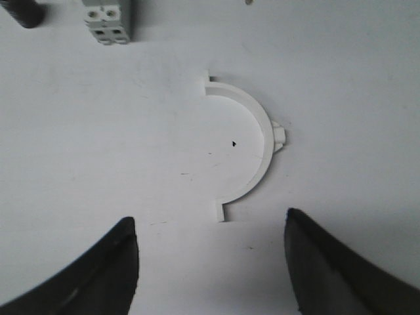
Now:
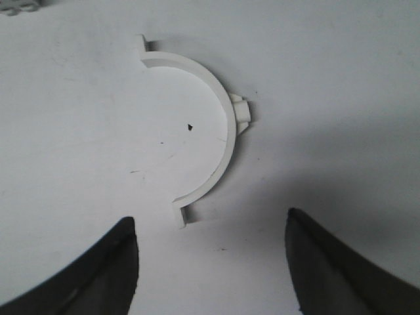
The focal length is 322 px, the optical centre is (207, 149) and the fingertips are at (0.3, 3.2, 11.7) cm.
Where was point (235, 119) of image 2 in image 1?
[273, 139]
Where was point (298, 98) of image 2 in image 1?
[323, 131]
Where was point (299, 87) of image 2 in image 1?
[325, 123]
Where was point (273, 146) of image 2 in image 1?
[300, 166]
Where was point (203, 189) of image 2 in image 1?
[239, 193]
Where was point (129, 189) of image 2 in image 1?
[178, 187]
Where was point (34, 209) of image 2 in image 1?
[96, 194]
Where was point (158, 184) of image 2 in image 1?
[202, 185]
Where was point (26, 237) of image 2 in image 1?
[86, 217]
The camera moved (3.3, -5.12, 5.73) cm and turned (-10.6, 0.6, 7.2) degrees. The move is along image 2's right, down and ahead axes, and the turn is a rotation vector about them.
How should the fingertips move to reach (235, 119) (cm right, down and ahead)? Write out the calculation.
In image 1: (273, 139)
Lens distortion: small
Without the rotation = (273, 139) rotated by (10.6, -0.6, -7.2) degrees = (266, 70)
Shift in y = 70 - 119 = -49 px
Pixels from centre = 70 - 149 = -79 px
Depth = (focal length * move down - pixels from centre * move ahead) / shift = (322 * (-5.12) - (-79) * 5.73) / (-49) = (-1648.64 - (-452.67)) / (-49) = -1195.97 / (-49) = 24.4 cm
Right of the camera = (x - centre x) * depth / focal length = (235 - 207) * 24.4 / 322 = 2.1 cm
Down from the camera = (y - centre y) * depth / focal length = (119 - 149) * 24.4 / 322 = -2.3 cm
From the fingertips = (right, down, depth) - fingertips = (2.1, -2.3, 24.4) - (0.3, 3.2, 11.7) = (1.8, -5.5, 12.7) cm
Between the fingers? no
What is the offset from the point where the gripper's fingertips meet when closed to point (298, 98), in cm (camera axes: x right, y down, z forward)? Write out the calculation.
In image 1: (323, 131)
Lens distortion: small
Without the rotation = (323, 131) rotated by (10.6, -0.6, -7.2) degrees = (316, 55)
Shift in y = 55 - 98 = -43 px
Pixels from centre = 55 - 149 = -94 px
Depth = (focal length * move down - pixels from centre * move ahead) / shift = (322 * (-5.12) - (-94) * 5.73) / (-43) = (-1648.64 - (-538.62)) / (-43) = -1110.02 / (-43) = 25.8 cm
Right of the camera = (x - centre x) * depth / focal length = (298 - 207) * 25.8 / 322 = 7.3 cm
Down from the camera = (y - centre y) * depth / focal length = (98 - 149) * 25.8 / 322 = -4.1 cm
From the fingertips = (right, down, depth) - fingertips = (7.3, -4.1, 25.8) - (0.3, 3.2, 11.7) = (7.0, -7.3, 14.1) cm
Between the fingers? no
